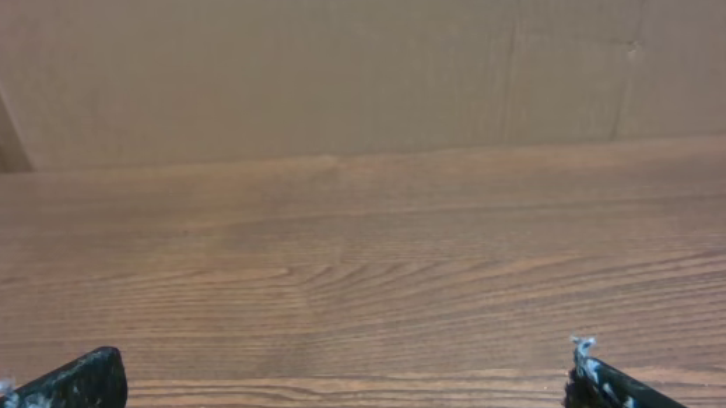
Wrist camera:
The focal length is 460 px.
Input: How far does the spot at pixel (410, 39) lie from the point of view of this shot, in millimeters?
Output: Approximately 558 millimeters.
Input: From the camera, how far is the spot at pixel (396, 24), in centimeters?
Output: Approximately 55.0 centimeters.
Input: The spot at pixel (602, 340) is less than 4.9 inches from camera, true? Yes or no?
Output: No.
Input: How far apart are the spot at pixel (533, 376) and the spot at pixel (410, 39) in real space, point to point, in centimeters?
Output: Approximately 41.4 centimeters.
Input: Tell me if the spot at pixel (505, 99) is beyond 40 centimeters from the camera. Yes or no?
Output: Yes.
